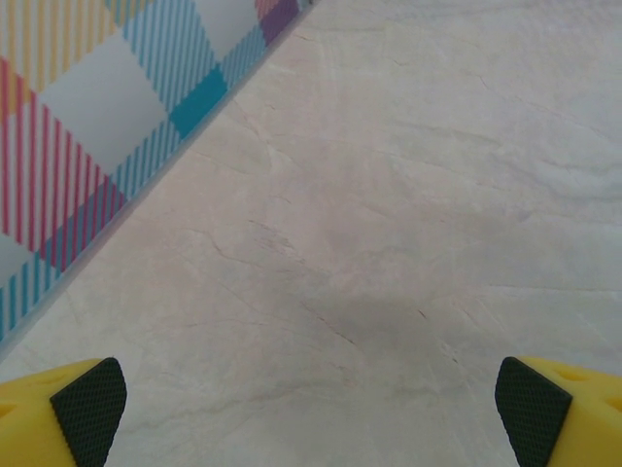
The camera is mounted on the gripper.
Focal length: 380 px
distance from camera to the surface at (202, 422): 7.7 inches.
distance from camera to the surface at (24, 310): 12.1 inches.
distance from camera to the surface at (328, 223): 9.9 inches.
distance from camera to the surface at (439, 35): 13.5 inches.
